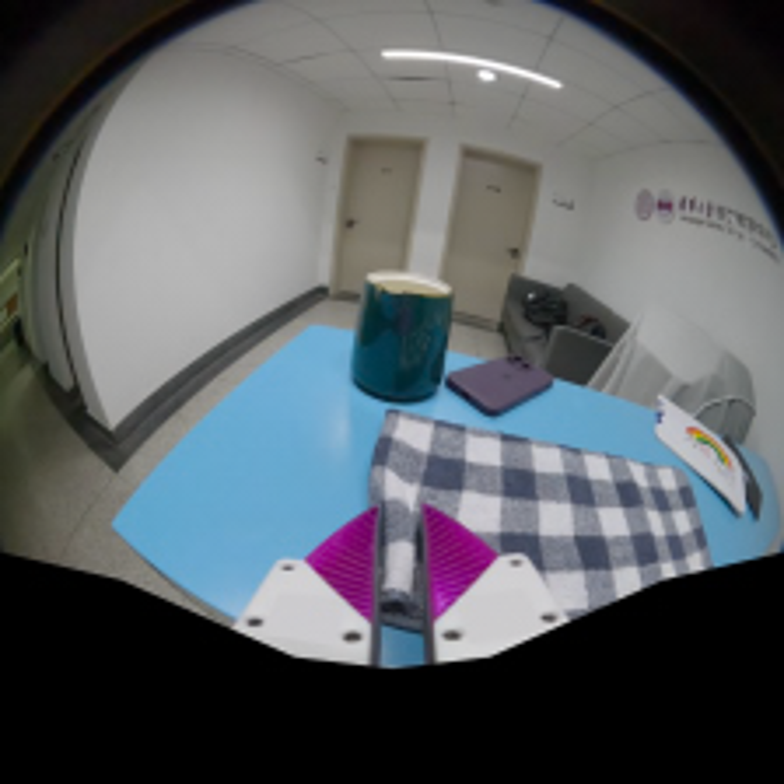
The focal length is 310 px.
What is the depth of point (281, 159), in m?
2.004
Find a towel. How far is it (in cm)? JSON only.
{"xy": [544, 512], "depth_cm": 19.4}
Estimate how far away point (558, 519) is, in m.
0.188
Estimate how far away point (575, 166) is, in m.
2.259
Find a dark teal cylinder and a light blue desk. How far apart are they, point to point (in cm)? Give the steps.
Dark teal cylinder: pixel (400, 341), depth ≈ 28.2 cm
Light blue desk: pixel (246, 484), depth ≈ 20.0 cm
Difference in the image plane ≈ 16.2 cm
Depth difference = 28.2 - 20.0 = 8.2 cm
Total distance = √(difference in the image plane² + depth difference²) = √(16.2² + 8.2²) = 18.2 cm
